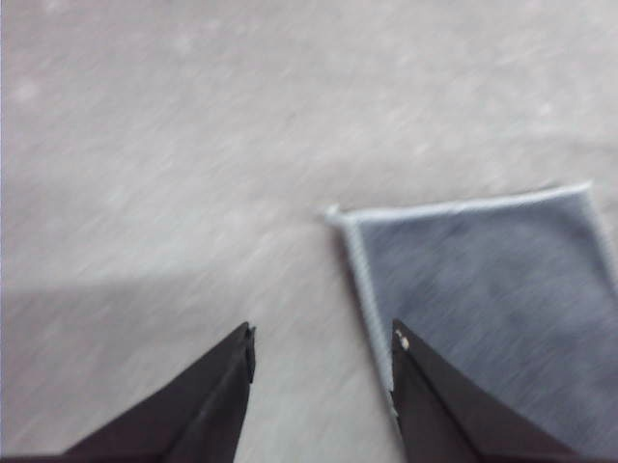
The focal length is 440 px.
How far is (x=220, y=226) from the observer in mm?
265

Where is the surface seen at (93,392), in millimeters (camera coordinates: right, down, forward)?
(-107, 76, 206)

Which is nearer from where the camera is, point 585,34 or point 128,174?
point 128,174

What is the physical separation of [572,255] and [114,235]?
13.30 inches

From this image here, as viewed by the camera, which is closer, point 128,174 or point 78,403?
point 78,403

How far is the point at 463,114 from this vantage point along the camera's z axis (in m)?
0.392

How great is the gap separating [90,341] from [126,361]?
0.020 m

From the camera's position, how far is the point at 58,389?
202mm

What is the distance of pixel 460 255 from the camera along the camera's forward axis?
12.55 inches

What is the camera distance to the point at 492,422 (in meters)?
0.078

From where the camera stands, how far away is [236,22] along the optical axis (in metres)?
0.345

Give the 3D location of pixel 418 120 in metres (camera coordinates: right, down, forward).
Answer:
(0.081, -0.093, 0.368)

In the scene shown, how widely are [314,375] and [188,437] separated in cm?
17.7

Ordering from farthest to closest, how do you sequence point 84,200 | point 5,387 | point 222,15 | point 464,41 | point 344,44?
point 464,41 > point 344,44 > point 222,15 > point 84,200 > point 5,387

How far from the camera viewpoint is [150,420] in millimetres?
78

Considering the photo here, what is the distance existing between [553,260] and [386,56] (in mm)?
223

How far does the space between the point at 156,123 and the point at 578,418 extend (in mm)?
334

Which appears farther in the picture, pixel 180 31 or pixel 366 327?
pixel 180 31

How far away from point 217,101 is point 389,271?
166 millimetres

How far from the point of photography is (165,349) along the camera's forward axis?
225mm

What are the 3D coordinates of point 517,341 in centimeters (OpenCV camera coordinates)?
(13.4, 7.6, 30.2)

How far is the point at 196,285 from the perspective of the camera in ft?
0.802

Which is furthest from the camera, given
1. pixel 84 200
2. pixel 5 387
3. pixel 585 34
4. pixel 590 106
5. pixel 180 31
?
pixel 585 34
